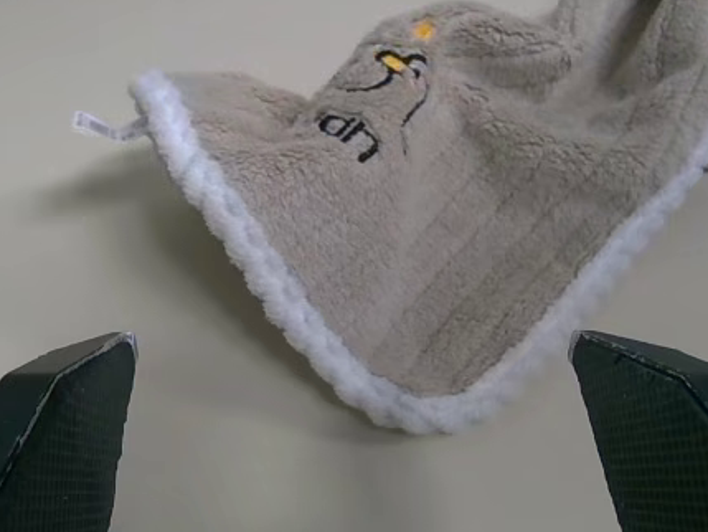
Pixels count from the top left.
(1) What distance is the spot at column 433, row 349 from the camera at? Round it.
Solution: Roughly 18 cm.
(2) What is the direct line distance between the spot at column 403, row 215 and the spot at column 22, row 491? Round it.
Solution: Estimated: 14 cm.
(3) Distance of the spot at column 514, row 172 from the lens? Round it.
Solution: It's roughly 21 cm from the lens.
(4) Please report the distance between the lens and the spot at column 403, row 215. Round it.
Solution: The camera is 19 cm from the spot at column 403, row 215.
(5) Please tell me the depth of the spot at column 263, row 210 as seen from the camera. Round it.
Solution: It's 16 cm away.
(6) Compare the spot at column 22, row 491 with the spot at column 37, row 204: which one is closer to the camera?
Solution: Looks like the spot at column 22, row 491.
